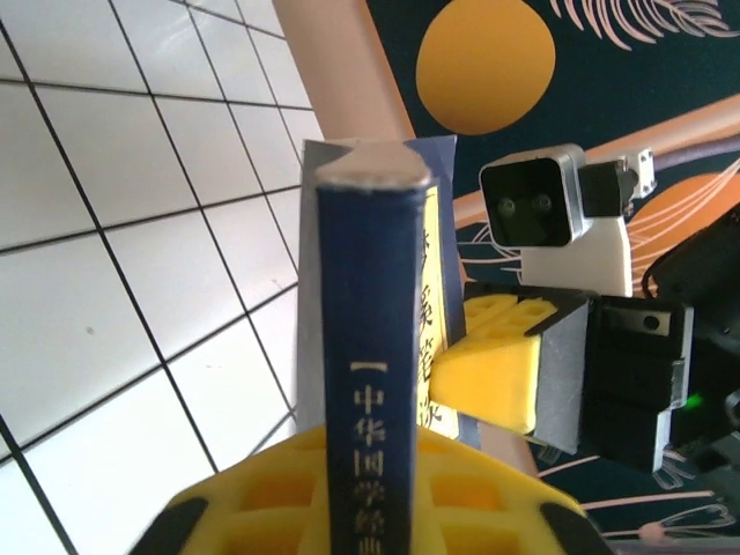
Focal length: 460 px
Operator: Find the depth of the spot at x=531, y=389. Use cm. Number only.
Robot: 15
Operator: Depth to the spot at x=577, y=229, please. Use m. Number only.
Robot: 0.20
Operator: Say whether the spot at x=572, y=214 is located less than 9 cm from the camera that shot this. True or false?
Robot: False
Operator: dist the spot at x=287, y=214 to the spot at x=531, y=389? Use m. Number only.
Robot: 0.40
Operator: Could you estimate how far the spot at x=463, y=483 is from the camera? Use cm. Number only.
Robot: 7
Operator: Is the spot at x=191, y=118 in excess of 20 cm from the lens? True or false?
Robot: True
